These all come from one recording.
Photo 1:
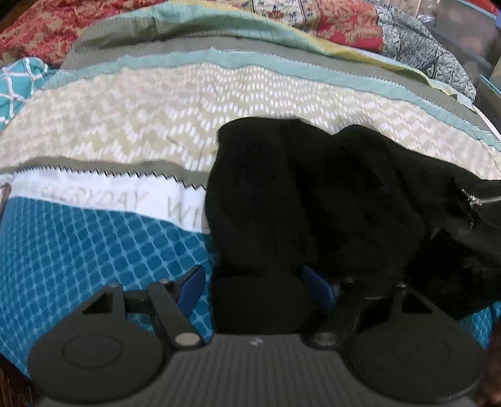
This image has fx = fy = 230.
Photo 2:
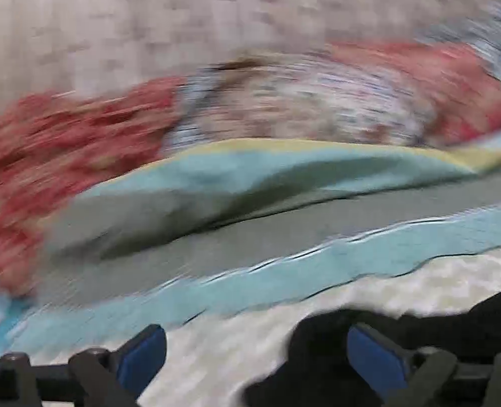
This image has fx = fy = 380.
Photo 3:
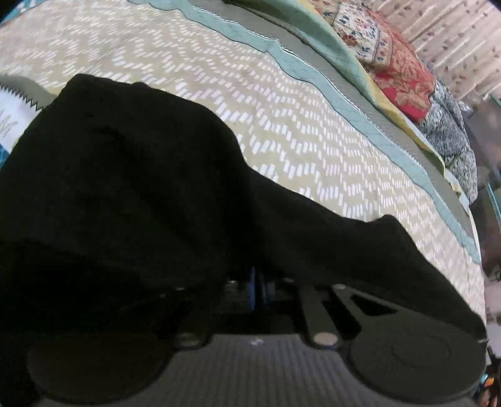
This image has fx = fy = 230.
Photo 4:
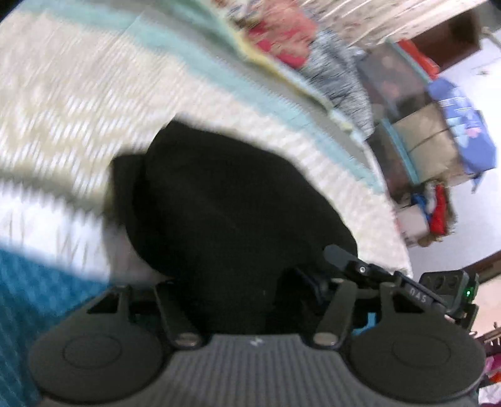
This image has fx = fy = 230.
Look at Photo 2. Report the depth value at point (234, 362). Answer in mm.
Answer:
325 mm.
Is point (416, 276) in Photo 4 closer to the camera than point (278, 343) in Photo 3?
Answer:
No.
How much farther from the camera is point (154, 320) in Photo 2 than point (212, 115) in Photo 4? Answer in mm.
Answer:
126 mm.
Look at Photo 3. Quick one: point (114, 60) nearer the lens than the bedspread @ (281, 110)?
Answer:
Yes.
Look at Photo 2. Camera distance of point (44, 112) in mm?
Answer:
885 mm.
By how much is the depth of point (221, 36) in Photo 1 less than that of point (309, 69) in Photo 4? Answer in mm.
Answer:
198 mm.
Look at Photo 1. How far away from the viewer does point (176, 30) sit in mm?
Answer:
446 mm.
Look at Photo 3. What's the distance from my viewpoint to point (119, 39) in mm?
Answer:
175 mm.
